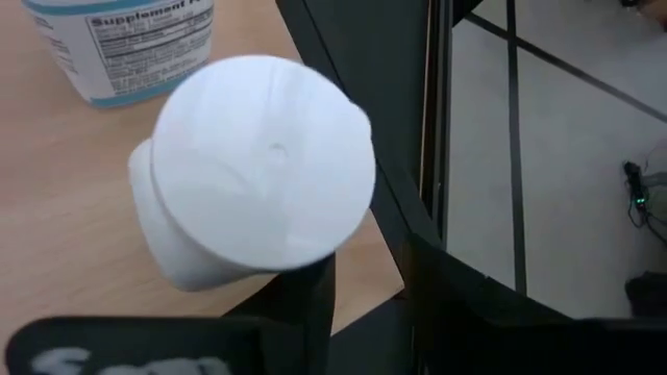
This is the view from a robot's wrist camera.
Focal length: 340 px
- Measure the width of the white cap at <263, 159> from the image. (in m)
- 0.041 meters.
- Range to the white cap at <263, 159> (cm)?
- 6.2 centimeters.
